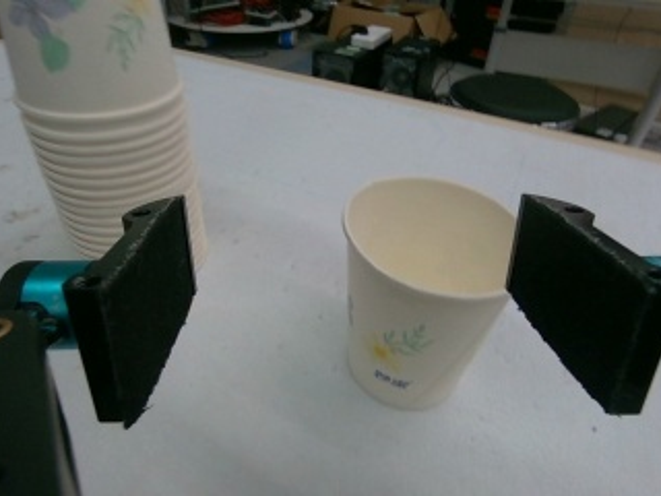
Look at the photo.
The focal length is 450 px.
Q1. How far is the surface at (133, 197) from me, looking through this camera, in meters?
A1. 0.206 m from the camera.

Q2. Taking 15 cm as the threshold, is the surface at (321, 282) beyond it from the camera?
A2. Yep

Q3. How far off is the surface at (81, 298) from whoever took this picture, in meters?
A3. Maybe 0.066 m.

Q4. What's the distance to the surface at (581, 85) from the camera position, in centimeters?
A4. About 190.3 cm.

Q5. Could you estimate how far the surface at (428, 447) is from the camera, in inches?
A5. The camera is 7.3 in from the surface at (428, 447).

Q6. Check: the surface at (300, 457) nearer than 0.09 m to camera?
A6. Nope

